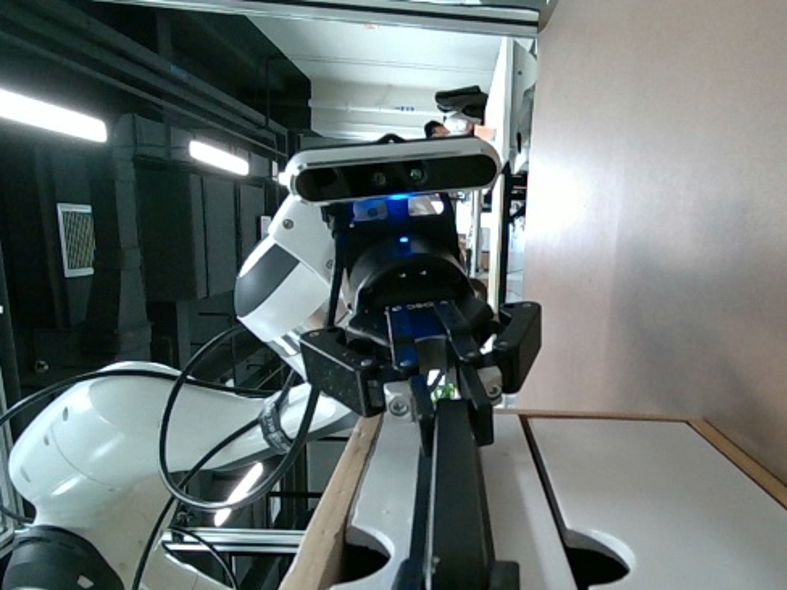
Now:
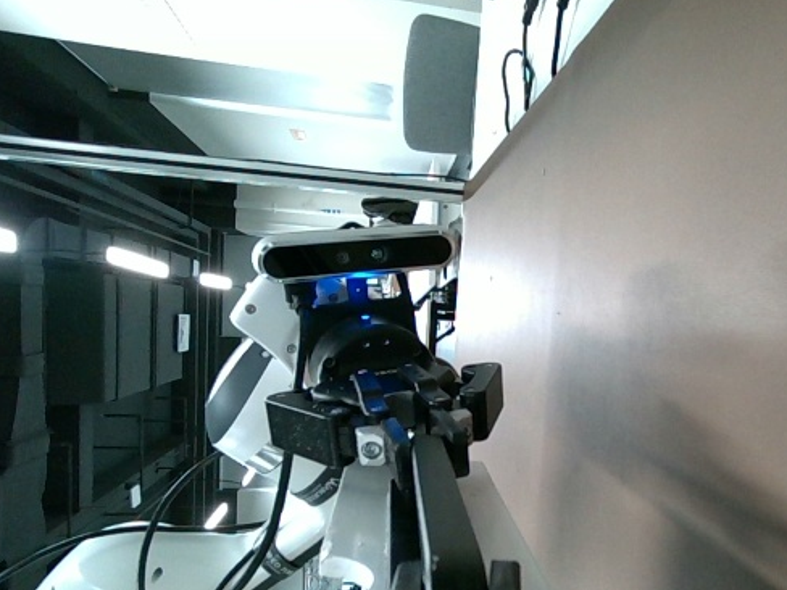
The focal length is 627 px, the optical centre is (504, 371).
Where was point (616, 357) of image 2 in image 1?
[703, 72]
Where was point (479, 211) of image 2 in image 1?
[555, 35]
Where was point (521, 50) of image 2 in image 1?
out of view
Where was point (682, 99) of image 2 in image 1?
out of view
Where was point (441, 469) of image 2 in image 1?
moved
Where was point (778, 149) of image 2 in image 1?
out of view
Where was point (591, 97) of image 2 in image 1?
out of view
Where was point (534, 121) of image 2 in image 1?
out of view
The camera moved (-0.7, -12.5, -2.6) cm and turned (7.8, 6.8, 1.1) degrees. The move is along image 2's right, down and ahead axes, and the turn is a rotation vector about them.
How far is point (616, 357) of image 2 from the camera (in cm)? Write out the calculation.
Match in image 1: (703, 72)
Lens distortion: small
With the camera's turn undone = (703, 72) rotated by (-7.8, -6.8, -1.1) degrees = (611, 175)
Shift in y = 175 − 357 = -182 px
Pixels from centre = 175 − 371 = -196 px
Depth = (focal length × move down − pixels from centre × move ahead) ÷ shift = (627 × (-12.5) − (-196) × (-2.6)) ÷ (-182) = (-7837.5 − 509.6) ÷ (-182) = -8347.1 ÷ (-182) = 45.9 cm
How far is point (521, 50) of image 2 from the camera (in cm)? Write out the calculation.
Match in image 1: out of view, so can't triangulate
Depth ≈ 83.8 cm
